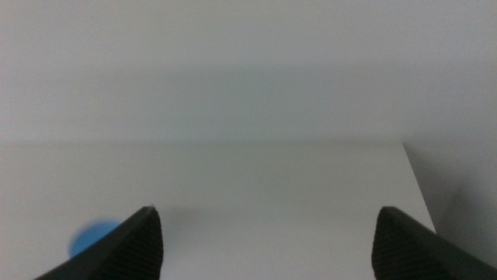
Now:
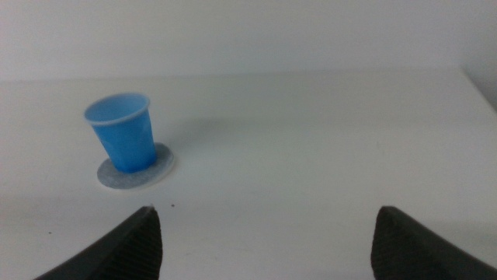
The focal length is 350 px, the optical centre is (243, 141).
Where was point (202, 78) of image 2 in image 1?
[170, 146]
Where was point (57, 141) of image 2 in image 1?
[39, 243]
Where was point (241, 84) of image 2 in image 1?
[209, 157]
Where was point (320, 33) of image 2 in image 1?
[280, 114]
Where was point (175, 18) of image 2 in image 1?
[142, 100]
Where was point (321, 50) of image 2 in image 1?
[281, 127]
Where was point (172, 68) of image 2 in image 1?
[141, 139]
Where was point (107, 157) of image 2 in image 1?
hidden
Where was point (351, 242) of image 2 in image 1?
out of view
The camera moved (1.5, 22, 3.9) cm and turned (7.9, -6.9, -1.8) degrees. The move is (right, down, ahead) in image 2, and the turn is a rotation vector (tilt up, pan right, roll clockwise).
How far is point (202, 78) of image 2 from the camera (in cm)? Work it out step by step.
Same point in image 1: (170, 146)
Lens distortion: small
With the camera's turn undone = (170, 146) rotated by (-7.9, 6.9, 1.8) degrees = (212, 193)
Shift in y = 193 - 78 = 115 px
Pixels from centre = 193 - 141 = 52 px
Depth = (focal length * move down - pixels from centre * move ahead) / shift = (350 * 22 - 52 * 3.9) / 115 = (7700 - 202.8) / 115 = 7497.2 / 115 = 65.2 cm
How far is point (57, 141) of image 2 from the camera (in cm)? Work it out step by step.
Same point in image 1: (39, 243)
Lens distortion: small
With the camera's turn undone = (39, 243) rotated by (-7.9, 6.9, 1.8) degrees = (80, 284)
Shift in y = 284 - 141 = 143 px
Pixels from centre = 284 - 141 = 143 px
Depth = (focal length * move down - pixels from centre * move ahead) / shift = (350 * 22 - 143 * 3.9) / 143 = (7700 - 557.7) / 143 = 7142.3 / 143 = 49.9 cm
